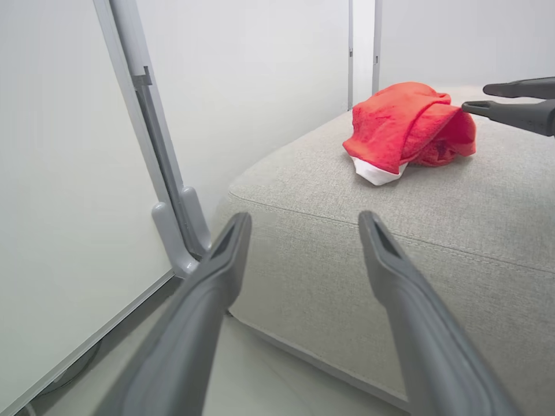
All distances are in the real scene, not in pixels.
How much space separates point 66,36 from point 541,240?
2.160ft

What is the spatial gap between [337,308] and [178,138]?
505 mm

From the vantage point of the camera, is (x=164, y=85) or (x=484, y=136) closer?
(x=484, y=136)

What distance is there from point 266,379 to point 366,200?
39.3cm

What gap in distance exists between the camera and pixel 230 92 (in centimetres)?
74.5

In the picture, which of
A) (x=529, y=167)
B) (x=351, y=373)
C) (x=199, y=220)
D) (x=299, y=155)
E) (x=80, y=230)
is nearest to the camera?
(x=529, y=167)

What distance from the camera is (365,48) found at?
47.66 inches

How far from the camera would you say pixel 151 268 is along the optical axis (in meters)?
0.65

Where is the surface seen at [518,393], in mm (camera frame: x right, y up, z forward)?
(223, -174, 233)

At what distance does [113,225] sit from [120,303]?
0.16m

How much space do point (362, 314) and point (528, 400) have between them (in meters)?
0.17

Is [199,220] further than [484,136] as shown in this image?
Yes

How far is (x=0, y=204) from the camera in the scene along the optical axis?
16.44 inches

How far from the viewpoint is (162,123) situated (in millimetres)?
605

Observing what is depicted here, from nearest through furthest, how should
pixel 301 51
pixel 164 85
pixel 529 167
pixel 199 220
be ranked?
1. pixel 529 167
2. pixel 164 85
3. pixel 199 220
4. pixel 301 51

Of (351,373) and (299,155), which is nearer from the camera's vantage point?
(351,373)

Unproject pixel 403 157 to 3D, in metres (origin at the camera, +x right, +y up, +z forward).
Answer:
(0.142, 0.057, 0.302)

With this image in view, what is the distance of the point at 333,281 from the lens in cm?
32.0

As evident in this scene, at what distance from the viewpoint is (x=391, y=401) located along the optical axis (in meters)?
0.38

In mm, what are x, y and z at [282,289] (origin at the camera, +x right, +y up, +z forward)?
(8, -108, 379)

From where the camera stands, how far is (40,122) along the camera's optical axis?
0.44m

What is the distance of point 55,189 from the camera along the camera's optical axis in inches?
18.55

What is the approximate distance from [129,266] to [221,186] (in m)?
0.29
